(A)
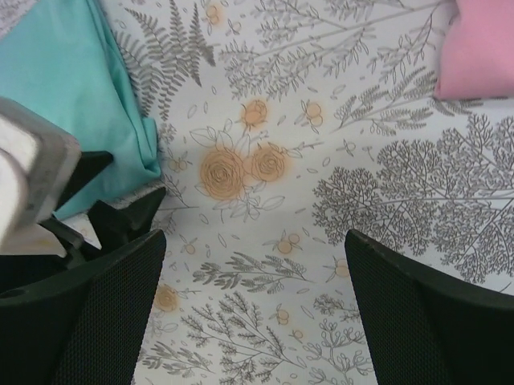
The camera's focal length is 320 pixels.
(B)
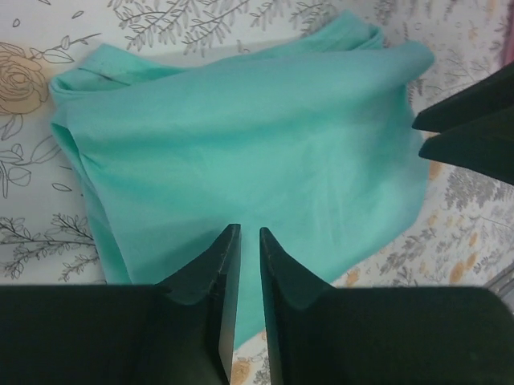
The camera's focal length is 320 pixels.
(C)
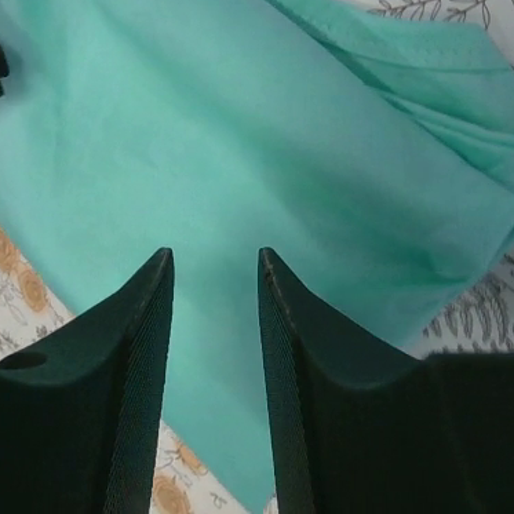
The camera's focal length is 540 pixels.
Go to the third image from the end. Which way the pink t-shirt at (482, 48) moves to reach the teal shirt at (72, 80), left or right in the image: left.
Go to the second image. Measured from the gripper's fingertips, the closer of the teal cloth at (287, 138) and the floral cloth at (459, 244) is the teal cloth.
